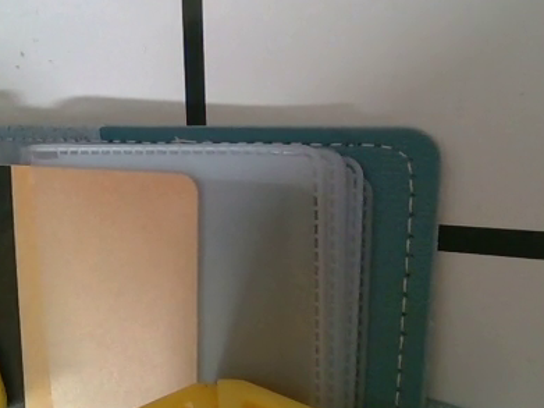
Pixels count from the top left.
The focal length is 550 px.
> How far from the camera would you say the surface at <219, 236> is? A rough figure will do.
approx. 0.09 metres
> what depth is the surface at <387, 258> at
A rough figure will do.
approx. 0.08 metres
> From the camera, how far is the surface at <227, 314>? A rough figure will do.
approx. 0.09 metres
